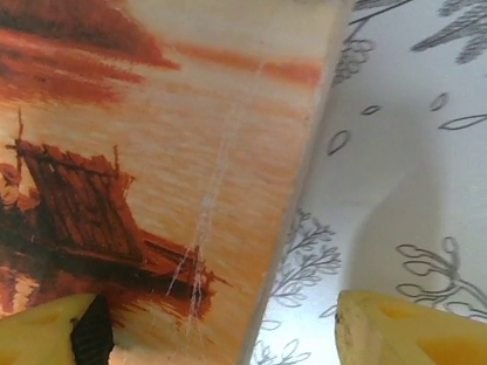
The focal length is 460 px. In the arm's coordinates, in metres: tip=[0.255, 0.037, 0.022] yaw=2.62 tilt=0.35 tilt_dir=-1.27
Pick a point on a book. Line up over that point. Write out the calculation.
Book: pixel (87, 48)
Spot straight below the gripper: (223, 305)
Error right in the image ≈ -0.024 m
Error up in the image ≈ 0.053 m
Image right, in the arm's axes = (cos(yaw), sin(yaw)) = (cos(2.62), sin(2.62)) = (-0.867, 0.498)
Image up, in the arm's axes = (-sin(yaw), cos(yaw)) = (-0.498, -0.867)
Move = error right · image right + error up · image up = -0.024 · (-0.867, 0.498) + 0.053 · (-0.498, -0.867) = (-0.006, -0.058) m
Goal = tip + move = (0.255, 0.037) + (-0.006, -0.058) = (0.249, -0.021) m
Length of the move = √((-0.006)² + (-0.058)²) = 0.058 m
Already lined up (within 0.02 m)? 0.058 ≥ 0.02, so no
